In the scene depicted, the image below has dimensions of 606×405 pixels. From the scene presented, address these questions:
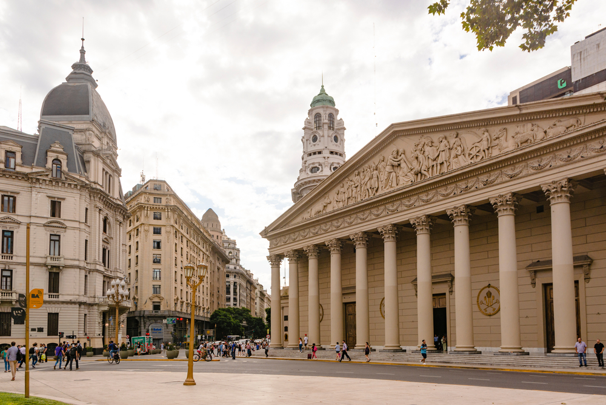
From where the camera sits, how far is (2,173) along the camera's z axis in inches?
2082

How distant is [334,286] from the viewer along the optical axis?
43.6m

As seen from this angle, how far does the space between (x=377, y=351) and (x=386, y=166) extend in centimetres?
1328

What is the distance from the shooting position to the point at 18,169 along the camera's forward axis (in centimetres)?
5419

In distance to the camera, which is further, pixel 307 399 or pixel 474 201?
pixel 474 201

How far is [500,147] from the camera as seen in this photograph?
102ft

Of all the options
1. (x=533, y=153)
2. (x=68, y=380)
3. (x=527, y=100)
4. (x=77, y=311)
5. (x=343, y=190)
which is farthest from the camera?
(x=527, y=100)

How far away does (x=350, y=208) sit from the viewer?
41688mm

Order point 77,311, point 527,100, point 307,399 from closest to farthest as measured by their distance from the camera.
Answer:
1. point 307,399
2. point 77,311
3. point 527,100

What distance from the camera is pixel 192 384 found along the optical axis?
768 inches

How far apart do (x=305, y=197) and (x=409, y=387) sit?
101ft

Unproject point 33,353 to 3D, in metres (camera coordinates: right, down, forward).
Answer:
(-19.44, 10.87, 38.31)

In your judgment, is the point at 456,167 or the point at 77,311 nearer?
the point at 456,167

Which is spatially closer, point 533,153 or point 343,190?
point 533,153

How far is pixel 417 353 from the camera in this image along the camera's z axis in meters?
34.5

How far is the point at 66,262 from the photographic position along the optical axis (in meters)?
55.6

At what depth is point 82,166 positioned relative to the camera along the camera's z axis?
60.6 metres

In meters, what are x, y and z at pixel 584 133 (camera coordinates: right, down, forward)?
(13.98, -3.40, 26.42)

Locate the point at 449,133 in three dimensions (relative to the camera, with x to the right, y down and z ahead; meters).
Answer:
(9.49, -4.44, 34.50)

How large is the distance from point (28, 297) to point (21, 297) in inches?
1538

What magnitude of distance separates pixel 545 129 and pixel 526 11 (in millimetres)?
20491

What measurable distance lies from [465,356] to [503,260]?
593 cm

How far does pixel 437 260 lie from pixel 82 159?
42706 millimetres
